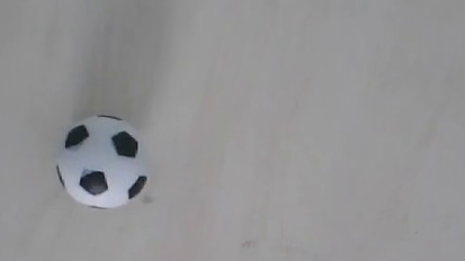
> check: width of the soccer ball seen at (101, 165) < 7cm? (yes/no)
yes
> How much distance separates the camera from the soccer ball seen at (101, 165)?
8in
